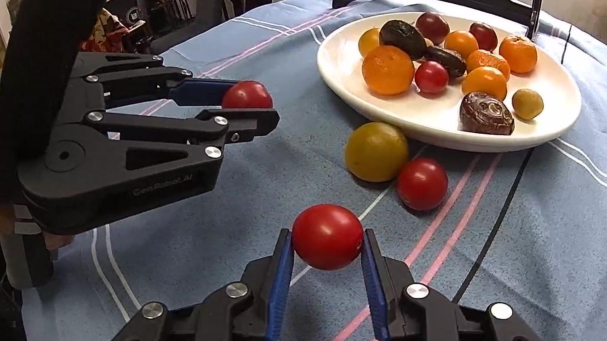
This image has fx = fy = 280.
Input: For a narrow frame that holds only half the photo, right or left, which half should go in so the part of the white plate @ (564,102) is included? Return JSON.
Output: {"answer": "right"}
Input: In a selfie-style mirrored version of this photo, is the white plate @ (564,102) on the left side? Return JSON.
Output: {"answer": "yes"}
